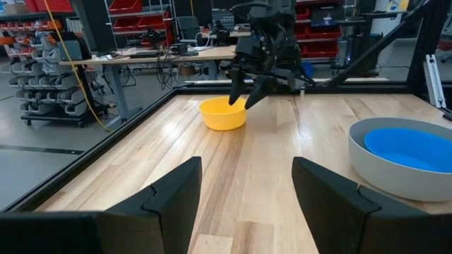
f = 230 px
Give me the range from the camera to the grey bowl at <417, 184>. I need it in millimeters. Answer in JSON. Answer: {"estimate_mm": 275}
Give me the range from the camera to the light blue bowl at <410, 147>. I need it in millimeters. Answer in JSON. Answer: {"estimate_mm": 365}
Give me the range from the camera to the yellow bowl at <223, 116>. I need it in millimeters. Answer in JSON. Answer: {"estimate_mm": 510}
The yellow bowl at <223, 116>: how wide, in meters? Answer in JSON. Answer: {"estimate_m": 0.10}
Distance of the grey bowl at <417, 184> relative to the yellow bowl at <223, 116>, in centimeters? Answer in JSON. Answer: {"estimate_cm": 35}
